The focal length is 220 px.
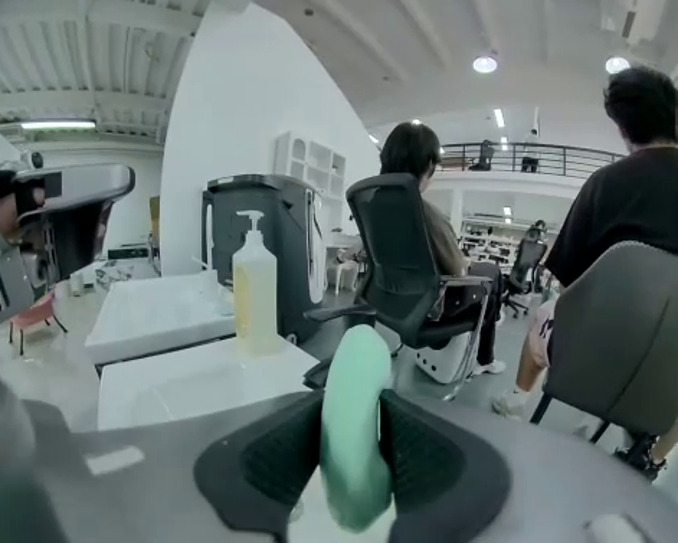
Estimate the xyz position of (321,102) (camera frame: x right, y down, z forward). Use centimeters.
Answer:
(-26.1, -228.4, 254.3)

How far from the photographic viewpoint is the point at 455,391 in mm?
928

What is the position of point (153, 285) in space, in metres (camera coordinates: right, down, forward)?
(-0.832, 0.054, 0.811)

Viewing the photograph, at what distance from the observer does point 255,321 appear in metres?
0.445

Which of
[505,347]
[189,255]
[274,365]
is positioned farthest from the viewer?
[505,347]

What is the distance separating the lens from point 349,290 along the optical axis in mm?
2888

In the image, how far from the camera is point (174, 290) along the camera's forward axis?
2.641ft

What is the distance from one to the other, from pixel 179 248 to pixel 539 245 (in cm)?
354.6

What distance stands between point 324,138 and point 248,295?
290.5 centimetres

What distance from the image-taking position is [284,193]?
3.614ft

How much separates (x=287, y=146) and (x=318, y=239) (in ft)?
4.803

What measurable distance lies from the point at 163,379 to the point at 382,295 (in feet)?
2.673

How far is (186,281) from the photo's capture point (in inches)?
37.27

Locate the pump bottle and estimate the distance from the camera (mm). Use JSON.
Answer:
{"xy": [254, 291], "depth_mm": 436}

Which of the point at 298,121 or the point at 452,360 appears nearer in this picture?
the point at 452,360

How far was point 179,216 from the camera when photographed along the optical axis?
3.762ft

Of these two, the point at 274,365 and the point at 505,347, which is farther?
the point at 505,347

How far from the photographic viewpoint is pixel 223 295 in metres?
0.790
